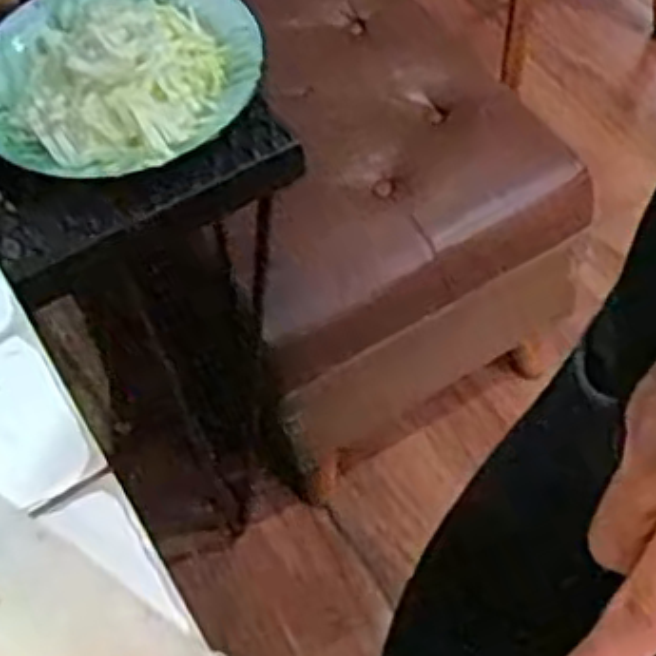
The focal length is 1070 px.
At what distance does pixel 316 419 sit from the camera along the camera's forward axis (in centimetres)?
119.8

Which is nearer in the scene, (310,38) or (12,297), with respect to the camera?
(12,297)

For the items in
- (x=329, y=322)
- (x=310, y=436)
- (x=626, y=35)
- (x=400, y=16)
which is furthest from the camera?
(x=626, y=35)

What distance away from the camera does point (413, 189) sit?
114.3cm

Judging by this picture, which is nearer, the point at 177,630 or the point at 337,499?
the point at 177,630

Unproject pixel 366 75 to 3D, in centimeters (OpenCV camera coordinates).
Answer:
(4.4, -29.1, 121.2)

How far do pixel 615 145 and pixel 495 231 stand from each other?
2.147ft

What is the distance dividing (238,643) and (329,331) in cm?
45.5

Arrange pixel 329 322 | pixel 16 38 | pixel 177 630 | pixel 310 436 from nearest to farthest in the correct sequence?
pixel 177 630
pixel 16 38
pixel 329 322
pixel 310 436

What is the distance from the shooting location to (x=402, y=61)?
1253 mm

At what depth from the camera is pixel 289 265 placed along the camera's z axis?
1.070m

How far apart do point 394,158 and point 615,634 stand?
0.903 metres

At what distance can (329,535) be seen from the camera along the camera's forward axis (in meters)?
1.407

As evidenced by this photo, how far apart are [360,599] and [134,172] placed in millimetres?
832

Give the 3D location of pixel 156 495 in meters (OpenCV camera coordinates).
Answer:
(-0.208, 0.202, 1.348)

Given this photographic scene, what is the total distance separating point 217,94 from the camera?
0.763 m

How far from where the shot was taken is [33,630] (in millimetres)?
394

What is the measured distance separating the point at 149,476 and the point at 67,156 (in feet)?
2.316

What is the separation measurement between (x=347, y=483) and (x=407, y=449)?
0.092 m

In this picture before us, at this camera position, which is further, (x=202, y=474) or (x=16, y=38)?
(x=202, y=474)

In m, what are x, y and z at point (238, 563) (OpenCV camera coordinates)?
(-0.109, 0.288, 1.366)

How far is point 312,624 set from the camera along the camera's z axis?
1.372 metres

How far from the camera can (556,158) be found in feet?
3.817
